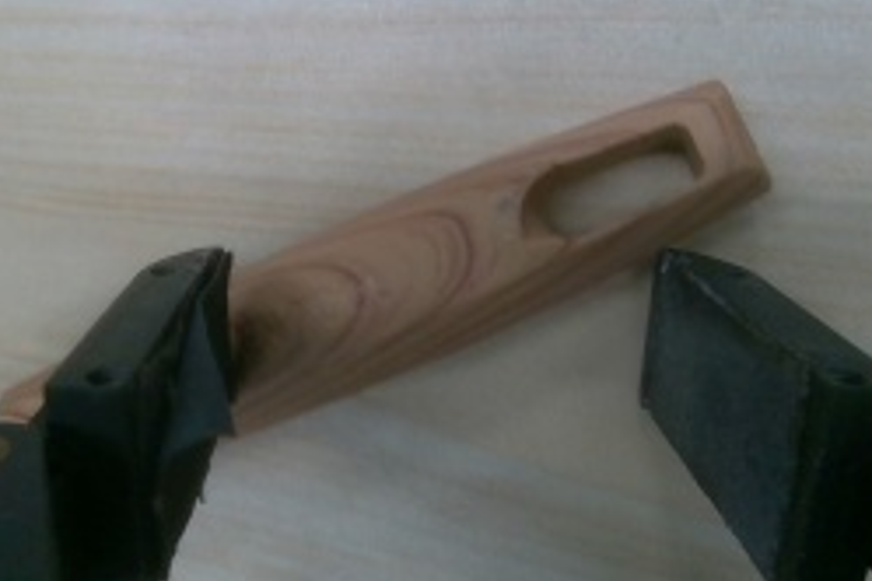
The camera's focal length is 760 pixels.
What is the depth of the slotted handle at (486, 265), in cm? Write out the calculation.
True size ~ 2.5 cm
Edges: (446, 175), (511, 322)
Apparent size = sqrt((511 - 446)**2 + (322 - 175)**2) = 161 px
Distance = focal length * true size / apparent size = 760 * 2.5 / 161 = 11.8 cm
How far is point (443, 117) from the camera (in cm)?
11.9
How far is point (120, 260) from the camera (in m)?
0.14
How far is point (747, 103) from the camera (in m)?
0.11
